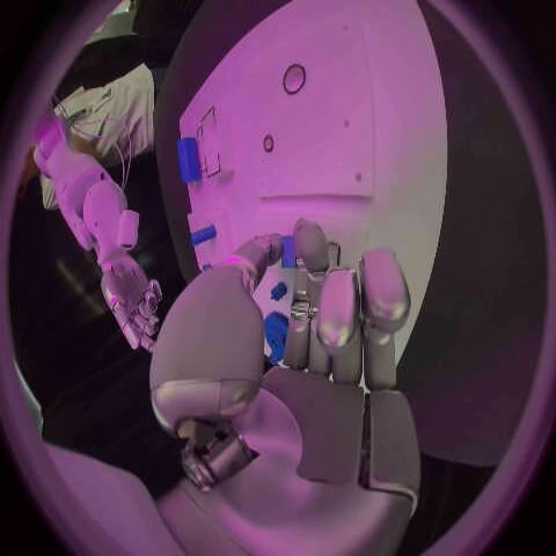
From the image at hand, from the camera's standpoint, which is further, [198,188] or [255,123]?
[198,188]

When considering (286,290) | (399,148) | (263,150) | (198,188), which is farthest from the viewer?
(198,188)

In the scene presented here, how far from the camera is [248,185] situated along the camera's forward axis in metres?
0.162

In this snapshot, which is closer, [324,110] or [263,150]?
[324,110]

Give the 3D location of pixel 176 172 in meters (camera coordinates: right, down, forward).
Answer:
(-0.246, -0.203, 0.294)

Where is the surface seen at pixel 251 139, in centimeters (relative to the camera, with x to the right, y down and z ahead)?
(-2.9, -11.4, 13.6)

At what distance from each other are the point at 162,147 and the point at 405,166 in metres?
0.560

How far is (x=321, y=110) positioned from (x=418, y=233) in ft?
0.324

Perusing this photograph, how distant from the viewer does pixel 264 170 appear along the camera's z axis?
0.140 metres

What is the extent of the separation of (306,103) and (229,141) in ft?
0.333

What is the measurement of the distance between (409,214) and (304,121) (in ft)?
0.314

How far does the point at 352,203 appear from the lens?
104 mm

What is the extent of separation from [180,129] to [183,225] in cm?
18.9

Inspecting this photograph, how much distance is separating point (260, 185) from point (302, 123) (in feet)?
0.217

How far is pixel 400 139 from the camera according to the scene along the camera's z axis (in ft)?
0.222

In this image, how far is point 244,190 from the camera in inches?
6.63

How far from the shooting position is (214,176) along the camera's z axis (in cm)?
17.3

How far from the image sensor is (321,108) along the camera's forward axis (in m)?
0.088

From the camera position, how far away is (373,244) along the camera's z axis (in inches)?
4.12

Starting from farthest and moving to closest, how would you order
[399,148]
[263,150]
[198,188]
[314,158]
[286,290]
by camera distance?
[198,188], [286,290], [263,150], [314,158], [399,148]

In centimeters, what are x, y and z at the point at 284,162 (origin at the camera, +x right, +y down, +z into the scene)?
(0.4, -8.1, 12.4)

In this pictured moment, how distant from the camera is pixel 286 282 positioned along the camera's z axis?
180mm

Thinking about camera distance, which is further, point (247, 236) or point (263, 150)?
point (247, 236)
